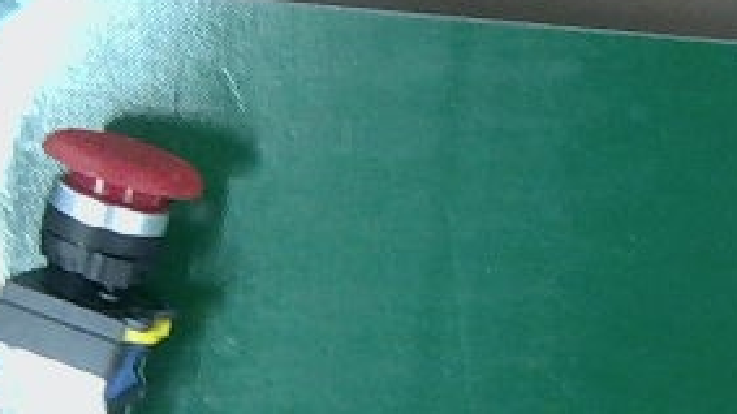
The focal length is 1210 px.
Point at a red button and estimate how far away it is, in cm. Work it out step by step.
Position in the image: (118, 170)
Endpoints: (42, 144), (198, 196)
Apparent span = √((198 - 42)² + (196 - 144)²) = 164 px
Real span ≈ 4.0 cm
Depth = focal length · real span / apparent span = 1210 · 4.0 / 164 = 29.5 cm
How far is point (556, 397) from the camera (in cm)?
32.0
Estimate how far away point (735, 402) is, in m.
0.32
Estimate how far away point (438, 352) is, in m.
0.32
